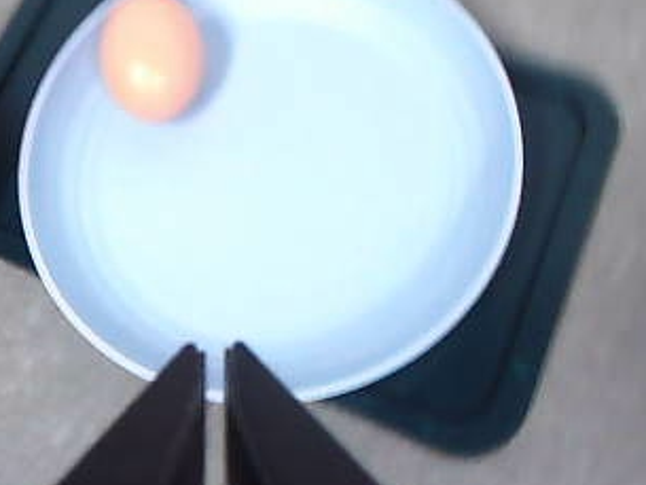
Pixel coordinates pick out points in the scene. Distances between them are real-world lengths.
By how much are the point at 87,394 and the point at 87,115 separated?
0.116 metres

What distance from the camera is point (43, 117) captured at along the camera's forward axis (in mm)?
387

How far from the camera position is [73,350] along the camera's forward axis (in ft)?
1.269

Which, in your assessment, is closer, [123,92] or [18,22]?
[123,92]

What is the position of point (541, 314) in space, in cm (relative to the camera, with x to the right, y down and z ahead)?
(8.1, 2.6, 37.7)

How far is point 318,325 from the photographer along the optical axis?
0.378 meters

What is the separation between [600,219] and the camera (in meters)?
0.395

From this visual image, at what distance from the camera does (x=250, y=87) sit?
0.408 metres

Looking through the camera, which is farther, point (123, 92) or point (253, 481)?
point (123, 92)

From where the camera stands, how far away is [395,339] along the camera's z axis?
0.355 m

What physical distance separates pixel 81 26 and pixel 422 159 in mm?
155

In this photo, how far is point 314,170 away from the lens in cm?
39.7

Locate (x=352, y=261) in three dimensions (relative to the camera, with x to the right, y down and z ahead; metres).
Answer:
(0.011, 0.007, 0.384)

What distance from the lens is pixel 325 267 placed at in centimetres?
38.4

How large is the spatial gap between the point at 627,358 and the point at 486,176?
84 millimetres

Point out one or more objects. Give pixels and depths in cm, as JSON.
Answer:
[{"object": "black tray", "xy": [553, 250], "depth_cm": 38.4}, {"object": "blue plate", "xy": [331, 198], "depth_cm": 39.3}, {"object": "pinkish-brown egg", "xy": [153, 54], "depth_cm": 37.5}]

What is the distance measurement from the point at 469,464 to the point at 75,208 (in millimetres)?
182
